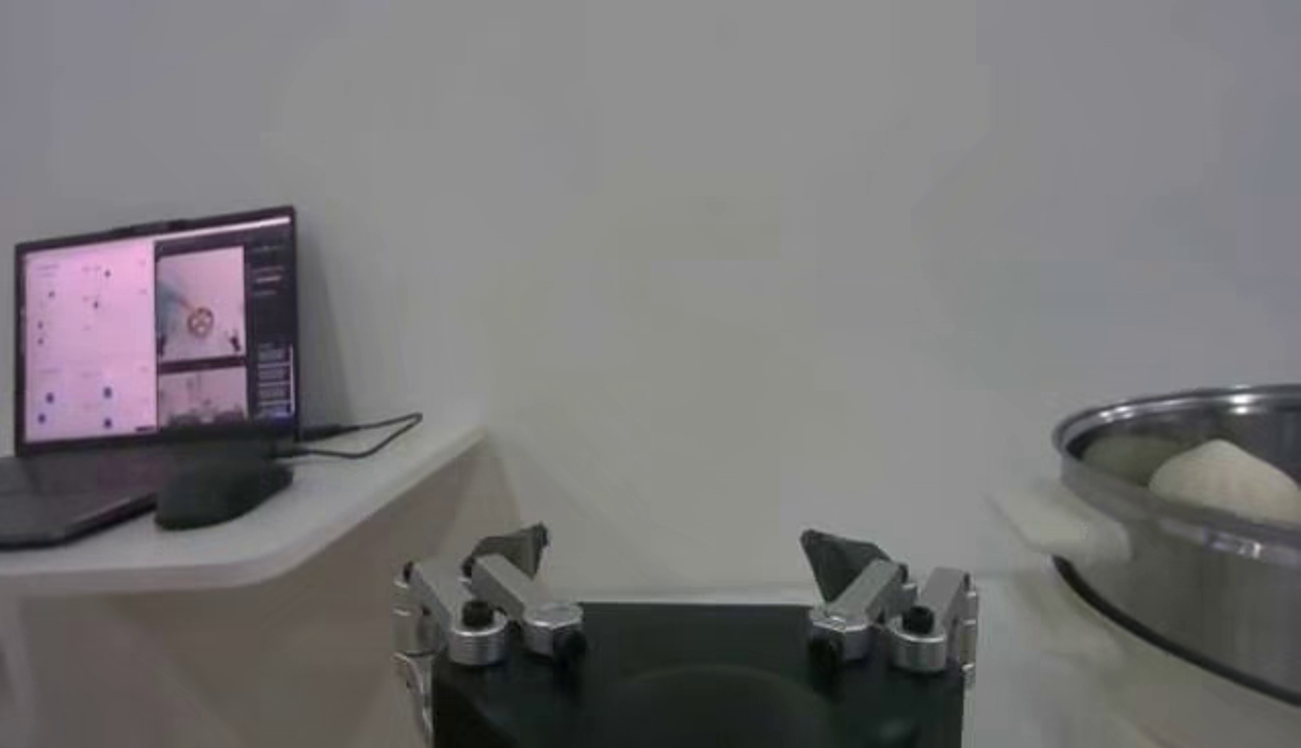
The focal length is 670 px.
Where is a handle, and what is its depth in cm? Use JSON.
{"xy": [1064, 529], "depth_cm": 33.9}
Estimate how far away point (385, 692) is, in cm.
81.2
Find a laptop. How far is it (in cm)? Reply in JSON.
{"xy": [155, 305], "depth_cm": 74.1}
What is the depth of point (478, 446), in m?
0.744
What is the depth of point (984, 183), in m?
0.626
